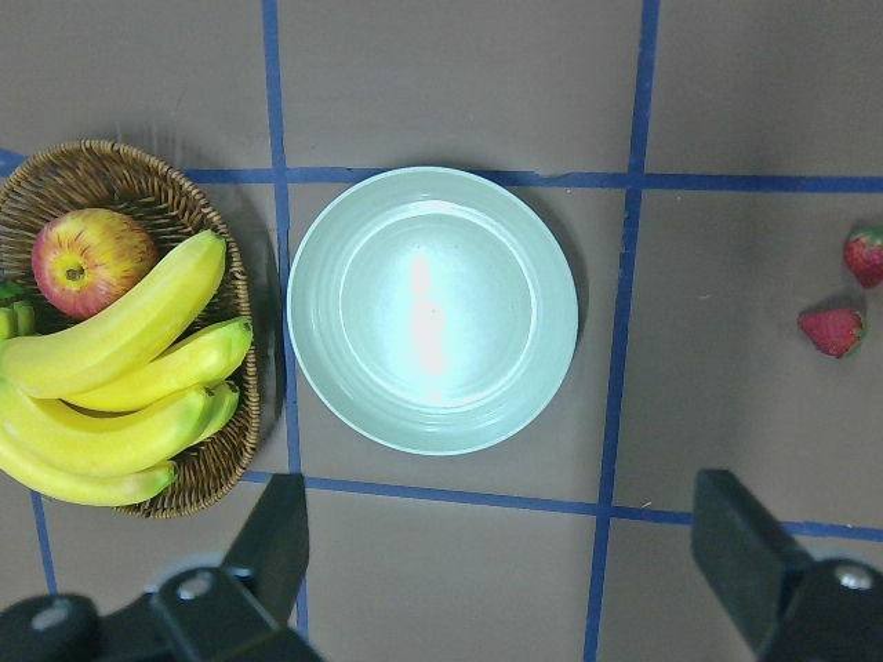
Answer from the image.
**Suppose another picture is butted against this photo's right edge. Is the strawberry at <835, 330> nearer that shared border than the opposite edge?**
Yes

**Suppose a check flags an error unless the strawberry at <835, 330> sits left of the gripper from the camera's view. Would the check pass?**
No

